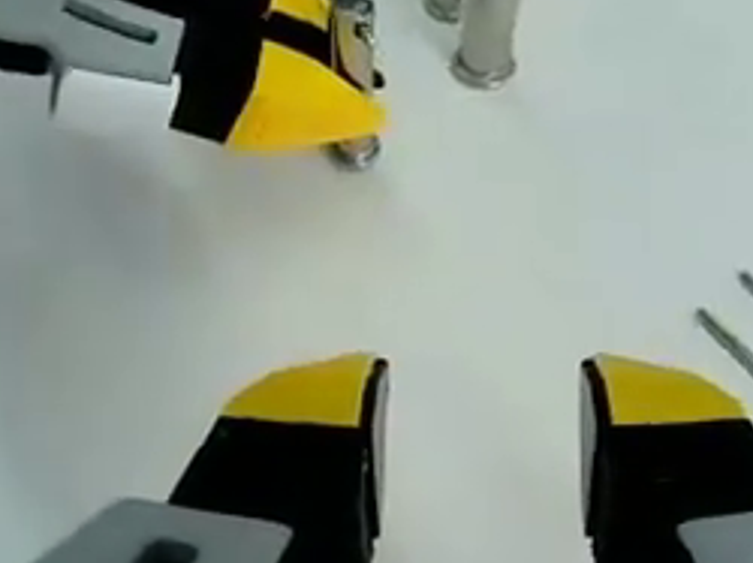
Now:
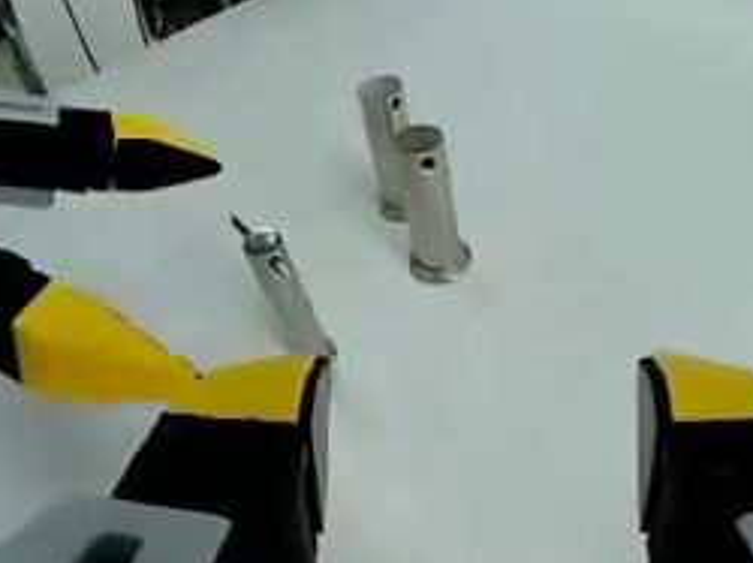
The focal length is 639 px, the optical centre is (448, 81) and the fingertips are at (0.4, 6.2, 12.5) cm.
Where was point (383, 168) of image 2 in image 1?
out of view
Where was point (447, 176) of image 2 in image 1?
out of view
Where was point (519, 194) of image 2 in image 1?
[568, 25]
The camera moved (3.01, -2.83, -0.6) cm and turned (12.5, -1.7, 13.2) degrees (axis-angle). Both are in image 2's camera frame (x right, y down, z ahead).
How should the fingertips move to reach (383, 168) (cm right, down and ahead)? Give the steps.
Same point in image 1: out of view, so can't triangulate
Depth ~ 27.6 cm
Right of the camera = (x - centre x) * depth / focal length = (383 - 448) * 27.6 / 639 = -2.8 cm
Down from the camera = (y - centre y) * depth / focal length = (168 - 81) * 27.6 / 639 = 3.8 cm
Offset = (right, down, depth) - fingertips = (-2.8, 3.8, 27.6) - (0.4, 6.2, 12.5) = (-3.2, -2.4, 15.1) cm
Between the fingers? no
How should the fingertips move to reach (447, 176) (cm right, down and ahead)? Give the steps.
Same point in image 1: out of view, so can't triangulate
Depth ~ 23.7 cm
Right of the camera = (x - centre x) * depth / focal length = (447 - 448) * 23.7 / 639 = 0.0 cm
Down from the camera = (y - centre y) * depth / focal length = (176 - 81) * 23.7 / 639 = 3.5 cm
Offset = (right, down, depth) - fingertips = (0.0, 3.5, 23.7) - (0.4, 6.2, 12.5) = (-0.4, -2.7, 11.2) cm
Between the fingers? no
